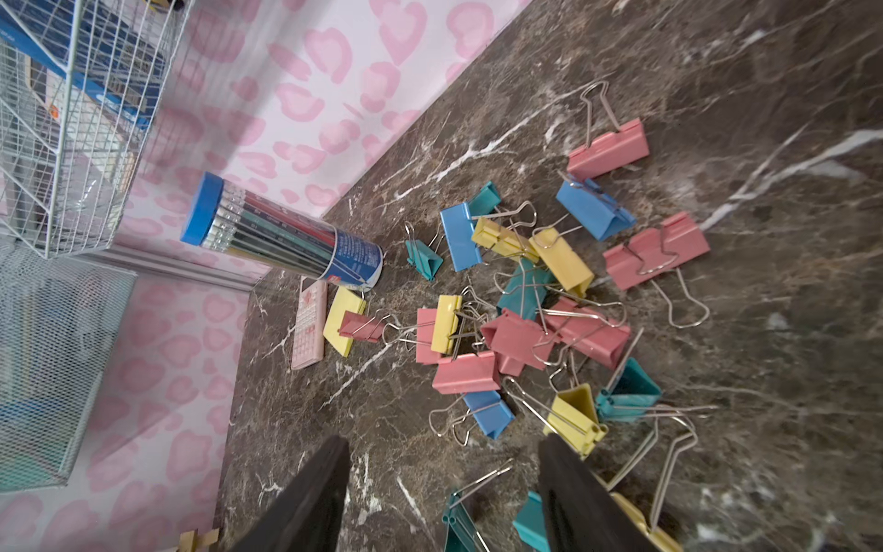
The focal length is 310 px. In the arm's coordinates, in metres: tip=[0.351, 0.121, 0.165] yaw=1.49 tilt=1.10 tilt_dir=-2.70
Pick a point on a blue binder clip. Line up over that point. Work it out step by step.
Blue binder clip: at (458, 225)
Where the gripper would land: (588, 442)
Gap right in the image ≈ -0.072 m
Gap up in the image ≈ 0.154 m
Image right, in the arm's axes = (cos(yaw), sin(yaw)) = (cos(1.49), sin(1.49)) = (0.081, 0.997)
Image up, in the arm's axes = (-sin(yaw), cos(yaw)) = (-0.997, 0.081)
Move = gap right * image right + gap up * image up = -0.072 * (0.081, 0.997) + 0.154 * (-0.997, 0.081) = (-0.159, -0.059) m
Target = tip + move = (0.351, 0.121) + (-0.159, -0.059) = (0.192, 0.062) m
Distance to move = sqrt((-0.159)^2 + (-0.059)^2) = 0.170 m
Lined up already (within 0.02 m)? 0.170 >= 0.02, so no
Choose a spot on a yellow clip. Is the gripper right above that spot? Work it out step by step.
Yellow clip: at (571, 273)
Where the gripper would land: (588, 442)
Gap right in the image ≈ 0.006 m (measured parallel to the ground, though from here the point appears left of the landing spot)
Gap up in the image ≈ 0.098 m
Image right, in the arm's axes = (cos(yaw), sin(yaw)) = (cos(1.49), sin(1.49)) = (0.081, 0.997)
Image up, in the arm's axes = (-sin(yaw), cos(yaw)) = (-0.997, 0.081)
Move = gap right * image right + gap up * image up = 0.006 * (0.081, 0.997) + 0.098 * (-0.997, 0.081) = (-0.097, 0.014) m
Target = tip + move = (0.351, 0.121) + (-0.097, 0.014) = (0.254, 0.135) m
Distance to move = sqrt((-0.097)^2 + 0.014^2) = 0.098 m
Lined up (within 0.02 m)? 0.098 >= 0.02, so no
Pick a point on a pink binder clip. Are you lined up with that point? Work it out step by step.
Pink binder clip: at (617, 148)
Where the gripper would land: (588, 442)
Gap right in the image ≈ 0.050 m
Gap up in the image ≈ 0.176 m
Image right, in the arm's axes = (cos(yaw), sin(yaw)) = (cos(1.49), sin(1.49)) = (0.081, 0.997)
Image up, in the arm's axes = (-sin(yaw), cos(yaw)) = (-0.997, 0.081)
Move = gap right * image right + gap up * image up = 0.050 * (0.081, 0.997) + 0.176 * (-0.997, 0.081) = (-0.171, 0.064) m
Target = tip + move = (0.351, 0.121) + (-0.171, 0.064) = (0.180, 0.185) m
Distance to move = sqrt((-0.171)^2 + 0.064^2) = 0.183 m
Lined up (within 0.02 m)? 0.183 >= 0.02, so no
